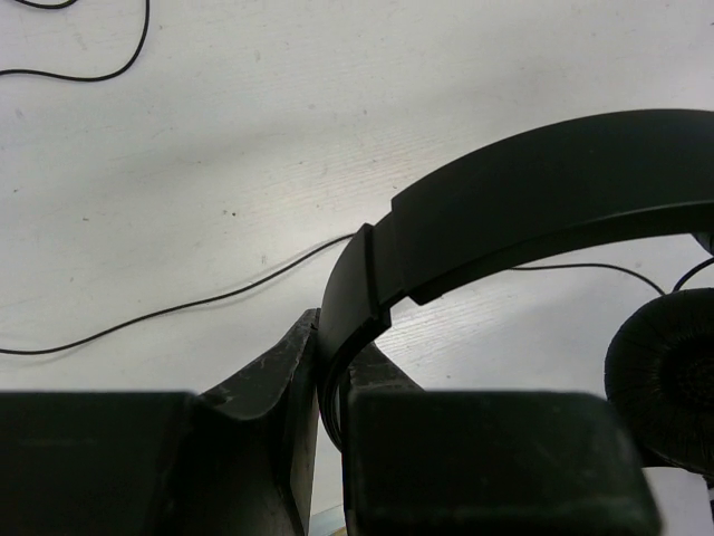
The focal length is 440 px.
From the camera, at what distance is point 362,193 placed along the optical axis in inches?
13.49

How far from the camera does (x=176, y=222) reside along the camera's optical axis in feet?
1.042

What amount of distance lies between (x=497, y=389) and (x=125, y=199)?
328 mm

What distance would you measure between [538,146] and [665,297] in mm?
139

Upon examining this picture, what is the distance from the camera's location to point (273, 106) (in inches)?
12.91

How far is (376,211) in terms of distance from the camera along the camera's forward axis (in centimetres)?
34.5

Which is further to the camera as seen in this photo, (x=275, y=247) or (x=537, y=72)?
(x=537, y=72)

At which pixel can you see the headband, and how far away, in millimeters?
[536, 191], 68 millimeters

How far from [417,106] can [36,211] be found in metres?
0.290

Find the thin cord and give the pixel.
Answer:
(166, 310)

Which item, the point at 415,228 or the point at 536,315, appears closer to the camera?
the point at 415,228

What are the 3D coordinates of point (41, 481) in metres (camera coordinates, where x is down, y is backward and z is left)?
(0.015, -0.031, 0.022)

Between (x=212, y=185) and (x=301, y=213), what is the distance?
0.068 metres

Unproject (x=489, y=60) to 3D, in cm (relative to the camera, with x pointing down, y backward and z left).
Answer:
(-17.5, -35.9, -11.6)

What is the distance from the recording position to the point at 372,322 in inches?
3.19

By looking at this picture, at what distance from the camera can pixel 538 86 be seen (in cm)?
36.9

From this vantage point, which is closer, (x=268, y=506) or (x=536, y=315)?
(x=268, y=506)

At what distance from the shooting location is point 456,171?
80 mm

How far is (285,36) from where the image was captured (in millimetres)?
328
